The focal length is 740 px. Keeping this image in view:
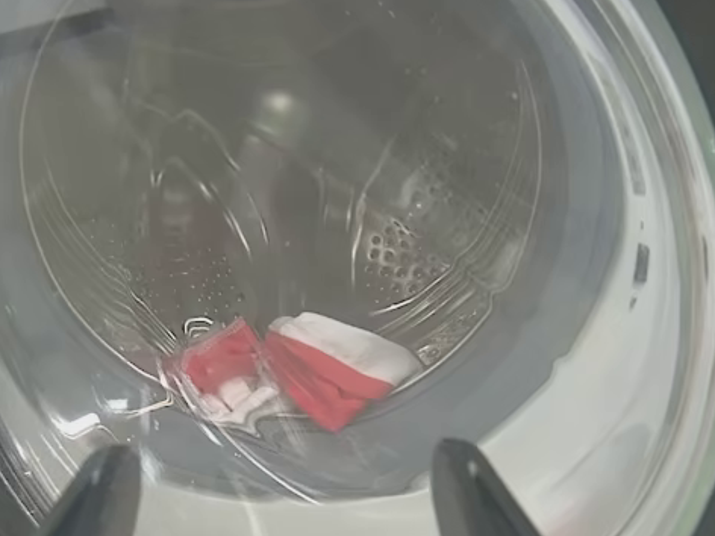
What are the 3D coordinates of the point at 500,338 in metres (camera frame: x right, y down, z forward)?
(0.081, 0.041, 0.426)

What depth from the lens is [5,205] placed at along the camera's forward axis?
363mm

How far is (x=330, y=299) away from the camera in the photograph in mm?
457

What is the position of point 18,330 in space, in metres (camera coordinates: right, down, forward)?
(-0.183, 0.033, 0.385)

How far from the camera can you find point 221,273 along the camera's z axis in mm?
444

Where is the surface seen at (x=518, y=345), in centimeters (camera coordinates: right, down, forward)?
(9.0, 4.5, 41.8)

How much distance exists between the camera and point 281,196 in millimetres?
431

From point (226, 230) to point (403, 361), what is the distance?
0.438 feet

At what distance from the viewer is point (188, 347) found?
456 mm

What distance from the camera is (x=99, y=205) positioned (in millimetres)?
407

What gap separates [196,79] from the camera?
39.3 cm

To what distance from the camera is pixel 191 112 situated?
402 millimetres

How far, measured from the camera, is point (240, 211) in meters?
0.431
